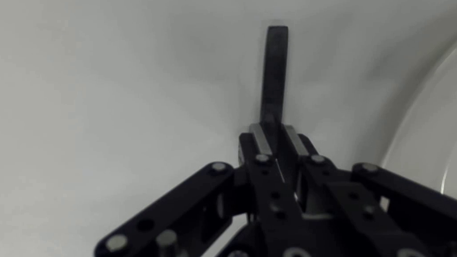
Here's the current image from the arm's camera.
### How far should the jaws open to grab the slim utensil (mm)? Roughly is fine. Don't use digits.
twelve millimetres

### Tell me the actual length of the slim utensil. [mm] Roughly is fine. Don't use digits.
fifty-three millimetres

